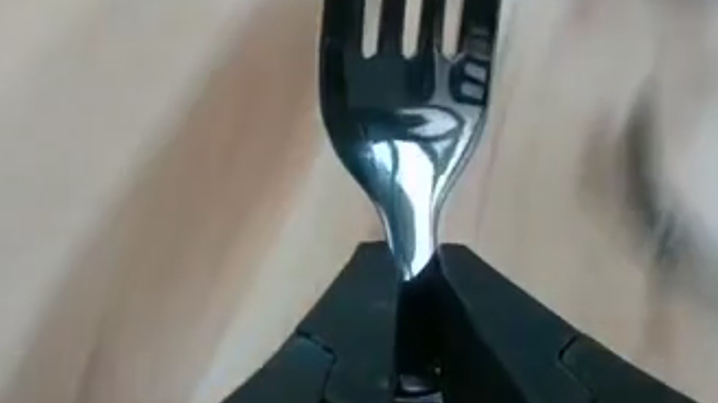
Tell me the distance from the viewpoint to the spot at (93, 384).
I'd say 6.3 in.

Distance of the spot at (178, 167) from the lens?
It's 7.6 in away.

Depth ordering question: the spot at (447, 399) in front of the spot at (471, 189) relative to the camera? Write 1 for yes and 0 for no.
1

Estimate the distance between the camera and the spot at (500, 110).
Approximately 10.4 in.

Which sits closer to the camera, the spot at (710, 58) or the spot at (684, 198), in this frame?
The spot at (684, 198) is in front.

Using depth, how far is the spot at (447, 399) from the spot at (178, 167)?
Best guess: 4.9 in.

